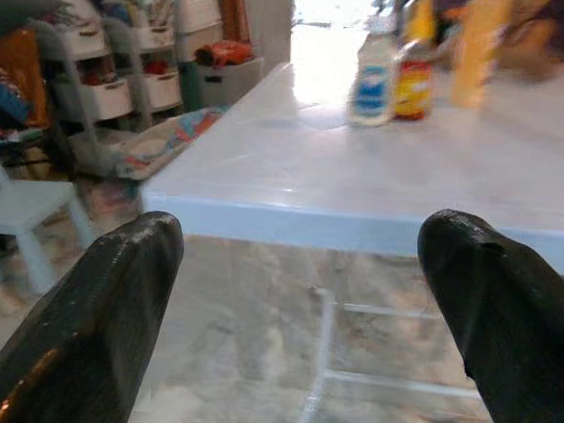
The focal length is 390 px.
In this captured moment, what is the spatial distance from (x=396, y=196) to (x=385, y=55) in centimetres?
24.5

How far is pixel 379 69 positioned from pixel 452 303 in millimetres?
501

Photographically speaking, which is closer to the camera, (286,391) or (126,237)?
(126,237)

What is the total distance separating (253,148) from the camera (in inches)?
19.37

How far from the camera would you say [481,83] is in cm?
63.3

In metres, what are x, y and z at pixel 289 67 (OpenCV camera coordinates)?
(0.018, -0.348, 0.953)

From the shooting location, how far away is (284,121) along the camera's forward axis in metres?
0.58

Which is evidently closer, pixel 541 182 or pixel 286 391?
pixel 541 182

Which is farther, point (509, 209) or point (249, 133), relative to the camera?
point (249, 133)

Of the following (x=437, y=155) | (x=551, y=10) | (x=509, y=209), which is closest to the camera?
(x=509, y=209)

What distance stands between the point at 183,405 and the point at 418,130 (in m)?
0.87

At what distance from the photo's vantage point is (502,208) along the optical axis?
1.174 feet

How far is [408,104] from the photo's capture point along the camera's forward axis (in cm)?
57.5

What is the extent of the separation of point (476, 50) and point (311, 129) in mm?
299

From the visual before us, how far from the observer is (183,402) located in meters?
1.00

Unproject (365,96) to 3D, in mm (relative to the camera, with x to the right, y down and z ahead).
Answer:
(115, -159, 547)

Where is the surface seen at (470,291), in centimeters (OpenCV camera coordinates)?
(3.8, 1.6, 8.0)

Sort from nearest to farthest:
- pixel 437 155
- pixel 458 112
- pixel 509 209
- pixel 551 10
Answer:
1. pixel 509 209
2. pixel 437 155
3. pixel 458 112
4. pixel 551 10

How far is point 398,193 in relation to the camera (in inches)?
15.19

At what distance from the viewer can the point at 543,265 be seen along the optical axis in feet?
0.23

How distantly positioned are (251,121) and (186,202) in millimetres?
236

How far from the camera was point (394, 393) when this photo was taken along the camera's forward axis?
3.314 ft

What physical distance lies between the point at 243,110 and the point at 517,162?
0.40 m
